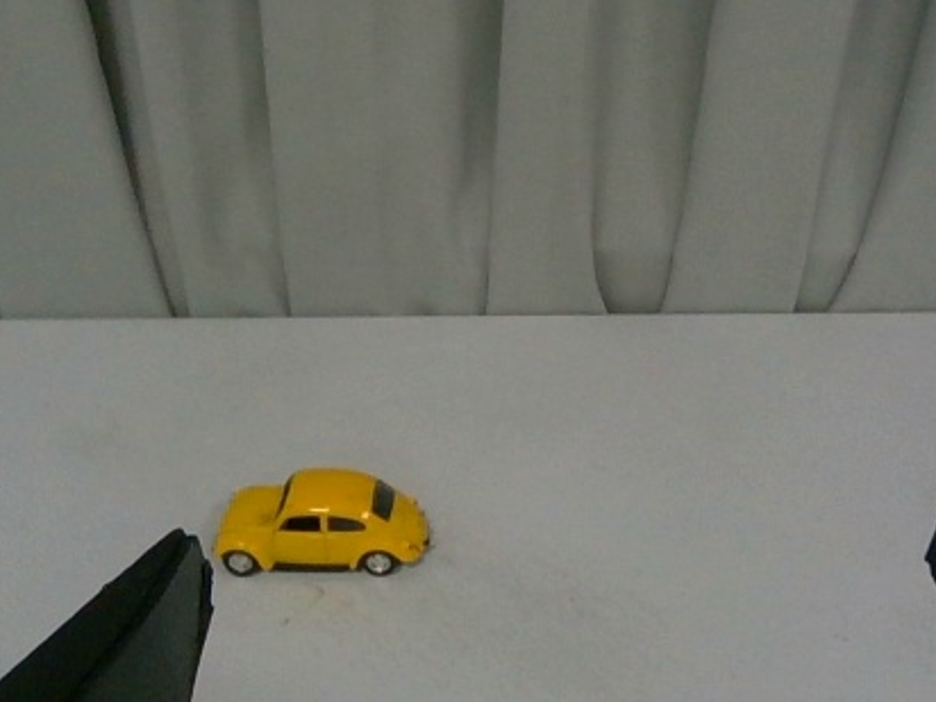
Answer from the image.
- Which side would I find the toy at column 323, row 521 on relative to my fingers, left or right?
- Left
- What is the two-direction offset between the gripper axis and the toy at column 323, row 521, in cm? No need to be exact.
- 7 centimeters left, 22 centimeters down
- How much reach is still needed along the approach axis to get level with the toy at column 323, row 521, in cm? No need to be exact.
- Around 25 centimeters
